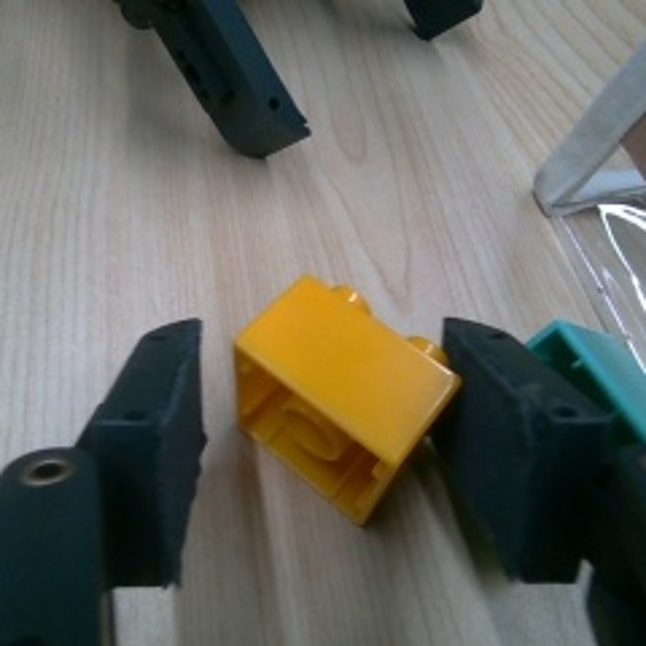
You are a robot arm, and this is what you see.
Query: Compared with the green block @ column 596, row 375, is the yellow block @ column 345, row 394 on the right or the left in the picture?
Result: left
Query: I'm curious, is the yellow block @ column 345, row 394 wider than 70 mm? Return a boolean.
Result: false
